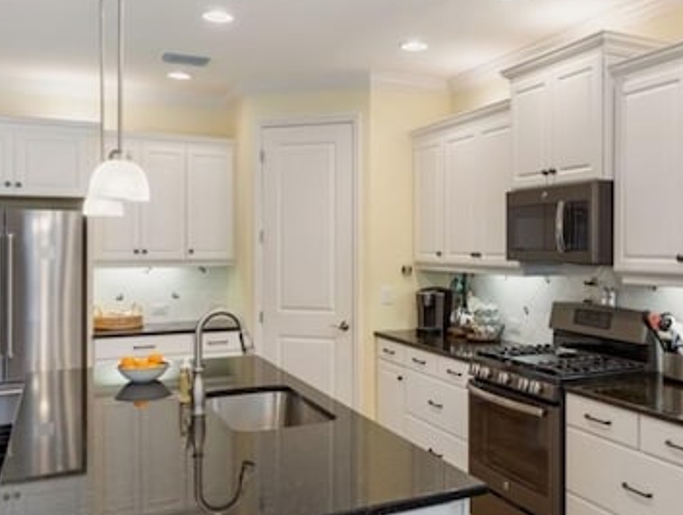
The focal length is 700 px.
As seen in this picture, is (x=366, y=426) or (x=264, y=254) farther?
(x=264, y=254)

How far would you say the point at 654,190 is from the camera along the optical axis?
9.72ft

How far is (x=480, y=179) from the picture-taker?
14.3 feet

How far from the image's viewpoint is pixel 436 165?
4.81 metres

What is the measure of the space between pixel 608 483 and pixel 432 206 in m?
2.43

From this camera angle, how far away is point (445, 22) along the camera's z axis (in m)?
3.84

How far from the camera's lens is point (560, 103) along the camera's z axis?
347 centimetres

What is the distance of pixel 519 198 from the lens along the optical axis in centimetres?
377

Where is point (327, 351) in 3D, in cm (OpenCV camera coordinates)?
(-9, 69, 519)

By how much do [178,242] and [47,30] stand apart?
1936 millimetres

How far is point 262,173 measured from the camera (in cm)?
537

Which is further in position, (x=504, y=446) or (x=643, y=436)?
(x=504, y=446)

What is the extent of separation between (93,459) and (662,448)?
2.02 meters

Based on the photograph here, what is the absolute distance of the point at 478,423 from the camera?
3.72 meters

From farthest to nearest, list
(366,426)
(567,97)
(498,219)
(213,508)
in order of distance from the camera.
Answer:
(498,219) > (567,97) > (366,426) > (213,508)

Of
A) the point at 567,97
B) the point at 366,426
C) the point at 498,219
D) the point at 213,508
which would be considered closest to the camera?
the point at 213,508

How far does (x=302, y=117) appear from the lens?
525cm

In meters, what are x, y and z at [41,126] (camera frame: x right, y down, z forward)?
(-2.10, -0.93, 5.14)

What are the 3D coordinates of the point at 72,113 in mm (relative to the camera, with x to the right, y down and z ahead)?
(-2059, -1121, 5597)

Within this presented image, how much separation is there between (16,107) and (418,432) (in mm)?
3826

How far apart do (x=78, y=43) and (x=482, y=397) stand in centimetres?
324

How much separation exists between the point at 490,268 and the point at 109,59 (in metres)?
2.87
